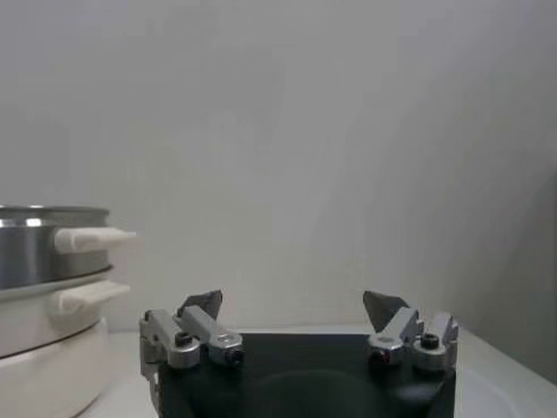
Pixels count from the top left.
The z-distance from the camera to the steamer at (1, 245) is 313 millimetres.
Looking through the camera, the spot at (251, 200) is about 705 millimetres away.
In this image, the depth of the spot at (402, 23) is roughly 700 millimetres.
